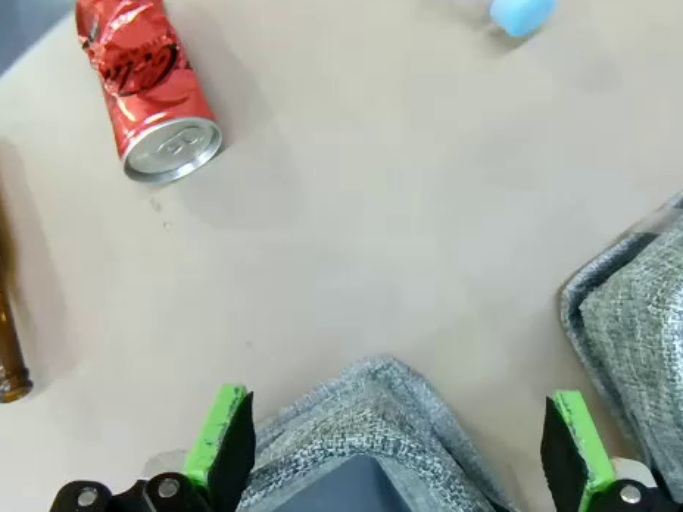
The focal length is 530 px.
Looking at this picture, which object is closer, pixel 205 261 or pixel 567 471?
pixel 567 471

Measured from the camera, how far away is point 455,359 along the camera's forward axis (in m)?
0.246

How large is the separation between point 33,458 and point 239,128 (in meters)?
0.219

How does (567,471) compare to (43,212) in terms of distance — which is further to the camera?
(43,212)

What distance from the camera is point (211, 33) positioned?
0.284 metres

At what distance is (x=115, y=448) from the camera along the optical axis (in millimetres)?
250

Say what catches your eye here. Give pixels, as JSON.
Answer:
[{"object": "dented red can", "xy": [150, 74]}, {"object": "BOTTLE basket", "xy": [379, 417]}]

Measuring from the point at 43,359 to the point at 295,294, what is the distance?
14.8cm

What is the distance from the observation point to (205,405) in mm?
253

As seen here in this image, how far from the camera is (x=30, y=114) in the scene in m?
0.288

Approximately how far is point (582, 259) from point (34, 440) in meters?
0.310

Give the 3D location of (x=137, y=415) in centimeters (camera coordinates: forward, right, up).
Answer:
(25.0, -10.4, -8.0)

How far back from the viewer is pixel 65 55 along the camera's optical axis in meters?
0.295

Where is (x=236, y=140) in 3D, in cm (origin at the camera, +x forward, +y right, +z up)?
(27.3, -5.5, 6.1)

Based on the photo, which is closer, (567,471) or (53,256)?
(567,471)

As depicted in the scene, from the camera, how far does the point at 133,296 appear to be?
0.264m

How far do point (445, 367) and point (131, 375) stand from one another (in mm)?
156

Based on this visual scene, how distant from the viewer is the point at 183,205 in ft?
0.885
